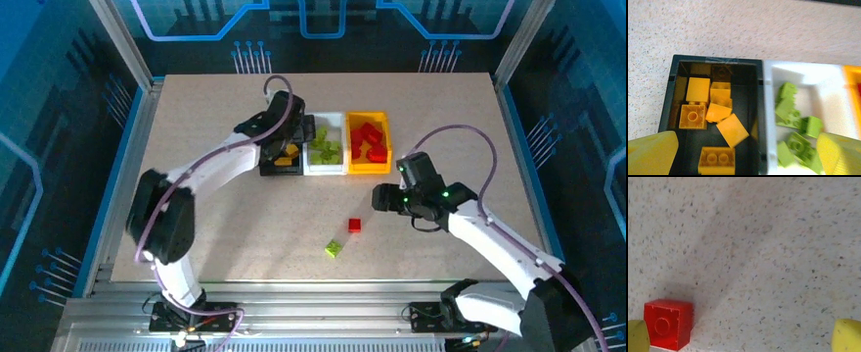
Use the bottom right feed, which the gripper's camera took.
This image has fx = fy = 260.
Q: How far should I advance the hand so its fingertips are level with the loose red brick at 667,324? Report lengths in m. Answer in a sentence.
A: Only counting the approach direction, the loose red brick at 667,324 is forward of the fingertip plane by 0.073 metres.
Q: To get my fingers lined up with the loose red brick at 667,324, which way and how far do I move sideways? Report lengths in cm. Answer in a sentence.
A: The left/right gap between the gripper fingers and the loose red brick at 667,324 measures 5.2 centimetres to the left.
